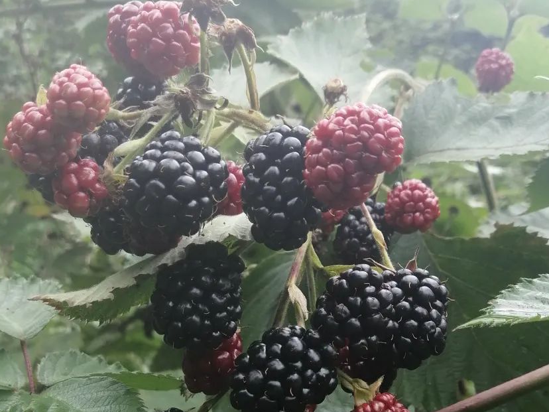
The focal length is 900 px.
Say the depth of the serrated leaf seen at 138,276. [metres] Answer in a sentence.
The camera sees the serrated leaf seen at 138,276 at a depth of 0.157 m.
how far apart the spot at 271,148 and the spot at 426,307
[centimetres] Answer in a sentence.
As the crow flies, the spot at 271,148 to the spot at 426,307 is 3.9 cm.
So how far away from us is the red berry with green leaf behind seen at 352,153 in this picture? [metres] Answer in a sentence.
In this image, the depth of the red berry with green leaf behind seen at 352,153 is roughly 0.152 m.
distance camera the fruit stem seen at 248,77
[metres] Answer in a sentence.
The fruit stem seen at 248,77 sits 0.167 m from the camera.
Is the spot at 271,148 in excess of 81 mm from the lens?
Yes
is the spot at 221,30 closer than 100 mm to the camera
No
